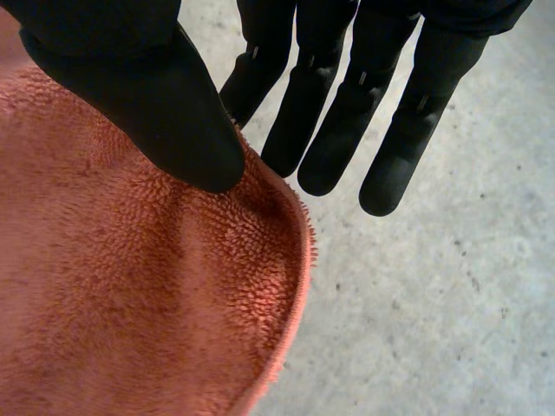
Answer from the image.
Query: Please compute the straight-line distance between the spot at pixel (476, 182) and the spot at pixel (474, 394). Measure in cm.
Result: approx 40.1 centimetres
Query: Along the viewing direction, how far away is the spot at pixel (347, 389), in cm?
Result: About 53.7 centimetres from the camera.
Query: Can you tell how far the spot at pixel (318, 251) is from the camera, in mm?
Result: The camera is 599 millimetres from the spot at pixel (318, 251).
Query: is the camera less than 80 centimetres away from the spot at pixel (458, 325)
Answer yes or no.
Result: yes
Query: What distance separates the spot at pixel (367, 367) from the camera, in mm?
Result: 554 millimetres.
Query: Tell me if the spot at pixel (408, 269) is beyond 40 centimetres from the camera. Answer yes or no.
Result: yes
